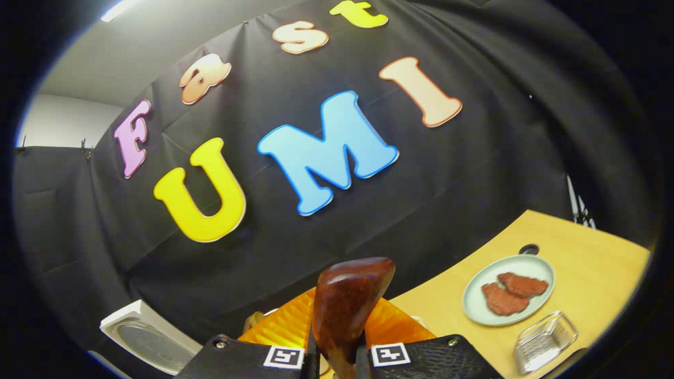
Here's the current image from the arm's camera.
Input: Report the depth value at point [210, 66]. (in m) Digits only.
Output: 0.608
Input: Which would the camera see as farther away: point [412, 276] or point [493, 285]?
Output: point [412, 276]
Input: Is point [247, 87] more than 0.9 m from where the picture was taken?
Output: no
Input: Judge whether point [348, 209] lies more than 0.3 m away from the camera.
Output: yes
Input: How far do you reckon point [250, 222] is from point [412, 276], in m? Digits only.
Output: 0.531
